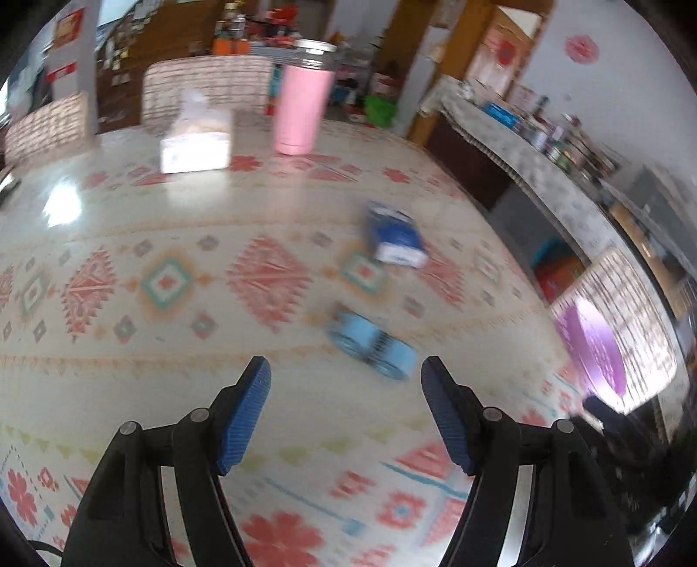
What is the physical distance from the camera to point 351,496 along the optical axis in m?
0.138

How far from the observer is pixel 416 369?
0.212 meters

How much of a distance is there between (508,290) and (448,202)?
186 millimetres

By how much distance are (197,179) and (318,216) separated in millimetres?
172

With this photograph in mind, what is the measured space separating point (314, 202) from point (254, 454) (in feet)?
0.894

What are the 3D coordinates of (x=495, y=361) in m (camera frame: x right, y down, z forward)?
(0.153, 0.073, 0.238)

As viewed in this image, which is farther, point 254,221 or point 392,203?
point 392,203

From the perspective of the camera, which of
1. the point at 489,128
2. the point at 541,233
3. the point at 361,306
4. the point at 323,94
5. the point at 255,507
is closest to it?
the point at 255,507

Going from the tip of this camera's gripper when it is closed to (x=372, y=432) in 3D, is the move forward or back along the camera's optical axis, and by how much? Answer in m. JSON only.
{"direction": "forward", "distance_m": 0.041}

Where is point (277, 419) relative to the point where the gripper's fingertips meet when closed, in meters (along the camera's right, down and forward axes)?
(-0.046, 0.052, 0.030)

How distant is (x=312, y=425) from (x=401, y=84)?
3476 mm

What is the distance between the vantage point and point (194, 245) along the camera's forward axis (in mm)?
226

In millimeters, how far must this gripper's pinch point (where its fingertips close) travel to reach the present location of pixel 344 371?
70

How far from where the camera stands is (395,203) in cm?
36.0

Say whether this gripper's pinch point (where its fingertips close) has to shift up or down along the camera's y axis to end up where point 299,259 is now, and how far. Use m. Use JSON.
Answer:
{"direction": "up", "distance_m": 0.064}

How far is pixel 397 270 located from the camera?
0.277m

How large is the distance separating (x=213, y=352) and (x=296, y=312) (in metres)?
0.074

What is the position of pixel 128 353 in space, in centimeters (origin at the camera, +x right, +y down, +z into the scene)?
(-16.6, 4.8, 14.9)

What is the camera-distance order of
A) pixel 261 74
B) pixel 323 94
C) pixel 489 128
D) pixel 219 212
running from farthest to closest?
pixel 489 128, pixel 261 74, pixel 323 94, pixel 219 212

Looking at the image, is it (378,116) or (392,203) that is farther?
(378,116)

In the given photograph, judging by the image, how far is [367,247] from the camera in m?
0.286

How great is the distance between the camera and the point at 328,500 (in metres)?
0.134

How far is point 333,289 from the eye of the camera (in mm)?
239

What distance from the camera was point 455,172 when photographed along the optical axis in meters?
1.361

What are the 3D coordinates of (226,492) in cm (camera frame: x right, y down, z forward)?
(-7.5, 12.6, 11.9)

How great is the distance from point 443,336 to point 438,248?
0.129m

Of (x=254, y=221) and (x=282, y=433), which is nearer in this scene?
(x=282, y=433)
